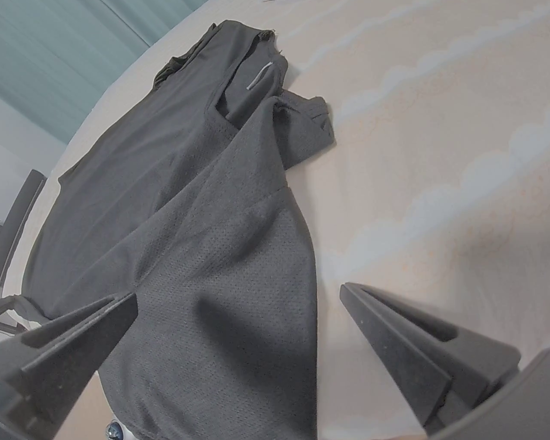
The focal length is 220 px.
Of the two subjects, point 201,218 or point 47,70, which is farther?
point 47,70

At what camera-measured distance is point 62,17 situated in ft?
2.253

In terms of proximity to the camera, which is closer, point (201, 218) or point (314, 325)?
point (314, 325)

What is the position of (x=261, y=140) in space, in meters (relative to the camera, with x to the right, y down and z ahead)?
(-0.006, -0.040, 0.109)

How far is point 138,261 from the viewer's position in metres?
0.132

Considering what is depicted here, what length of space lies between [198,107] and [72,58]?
2.000 metres

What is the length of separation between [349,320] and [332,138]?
9.1 cm

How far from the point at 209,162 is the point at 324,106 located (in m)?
0.091

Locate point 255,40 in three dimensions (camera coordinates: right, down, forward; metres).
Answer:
(-0.015, -0.202, 0.205)

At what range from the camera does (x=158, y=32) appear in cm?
105.4

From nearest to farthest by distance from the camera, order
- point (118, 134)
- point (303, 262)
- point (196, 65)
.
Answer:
point (303, 262) → point (196, 65) → point (118, 134)

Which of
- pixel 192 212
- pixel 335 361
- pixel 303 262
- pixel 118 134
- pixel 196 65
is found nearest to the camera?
pixel 335 361

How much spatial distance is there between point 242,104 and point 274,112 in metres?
0.042

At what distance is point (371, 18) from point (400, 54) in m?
0.070

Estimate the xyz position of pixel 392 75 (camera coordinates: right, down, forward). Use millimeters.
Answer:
(78, -85, 116)

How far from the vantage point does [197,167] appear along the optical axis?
157mm

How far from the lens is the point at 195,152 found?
0.157 metres

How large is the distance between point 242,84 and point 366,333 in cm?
20.4

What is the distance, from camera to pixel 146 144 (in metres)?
0.226

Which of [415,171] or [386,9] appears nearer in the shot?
[415,171]

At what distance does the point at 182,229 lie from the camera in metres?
0.126

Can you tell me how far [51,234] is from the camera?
291 millimetres

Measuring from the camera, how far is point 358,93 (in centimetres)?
12.3
